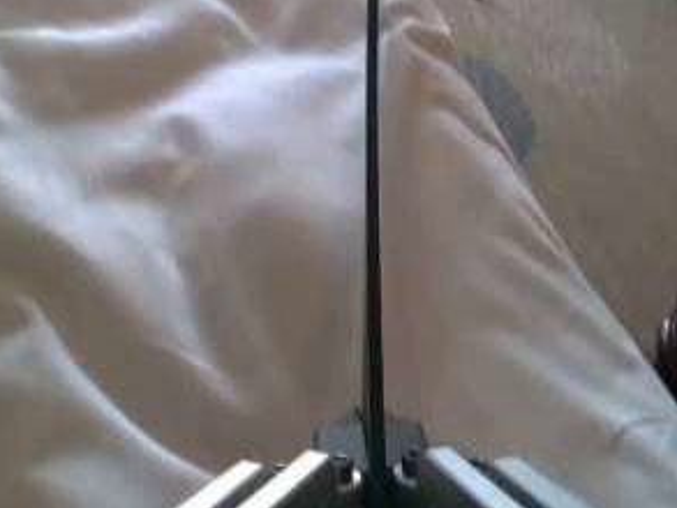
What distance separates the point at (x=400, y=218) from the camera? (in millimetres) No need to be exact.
347mm.
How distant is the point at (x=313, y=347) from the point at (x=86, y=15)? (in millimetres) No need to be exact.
193mm.
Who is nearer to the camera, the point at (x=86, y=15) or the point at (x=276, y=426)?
The point at (x=276, y=426).
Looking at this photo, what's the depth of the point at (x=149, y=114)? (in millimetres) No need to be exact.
347mm.
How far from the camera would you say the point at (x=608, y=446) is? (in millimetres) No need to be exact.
301mm.
